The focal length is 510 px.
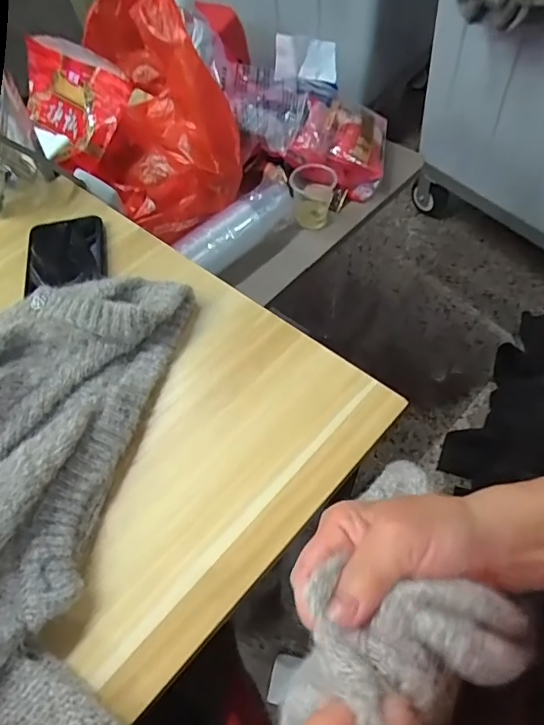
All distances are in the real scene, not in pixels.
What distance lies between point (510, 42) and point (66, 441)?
1.015 meters

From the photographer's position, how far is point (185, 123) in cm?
72.3

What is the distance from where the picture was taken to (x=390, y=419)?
0.415 meters

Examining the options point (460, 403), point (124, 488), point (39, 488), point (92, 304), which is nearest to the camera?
point (39, 488)

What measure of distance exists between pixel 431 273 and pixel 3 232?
1116mm

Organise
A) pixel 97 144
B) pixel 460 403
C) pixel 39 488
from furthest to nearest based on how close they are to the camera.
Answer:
pixel 460 403 > pixel 97 144 > pixel 39 488

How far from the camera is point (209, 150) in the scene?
707mm

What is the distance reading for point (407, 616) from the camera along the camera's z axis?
0.226 meters

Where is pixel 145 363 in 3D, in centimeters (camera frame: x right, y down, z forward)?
(-10.8, 0.1, 43.7)

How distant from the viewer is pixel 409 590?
230 millimetres

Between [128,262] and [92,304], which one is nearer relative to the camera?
[92,304]

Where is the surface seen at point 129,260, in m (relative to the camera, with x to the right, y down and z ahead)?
(-0.152, -0.107, 0.545)

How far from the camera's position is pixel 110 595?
1.135 feet

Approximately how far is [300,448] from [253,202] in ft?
1.412

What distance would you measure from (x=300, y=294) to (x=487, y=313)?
48.6 cm

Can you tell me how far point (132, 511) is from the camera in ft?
1.247

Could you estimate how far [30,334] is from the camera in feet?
1.339

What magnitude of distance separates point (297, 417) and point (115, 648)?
0.217m

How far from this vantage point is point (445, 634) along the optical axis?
224 millimetres

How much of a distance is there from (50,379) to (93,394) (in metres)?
0.034

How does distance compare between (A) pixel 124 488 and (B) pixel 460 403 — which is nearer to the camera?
(A) pixel 124 488

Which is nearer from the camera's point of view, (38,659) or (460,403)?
(38,659)

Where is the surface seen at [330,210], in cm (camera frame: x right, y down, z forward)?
(8.9, -23.4, 80.7)
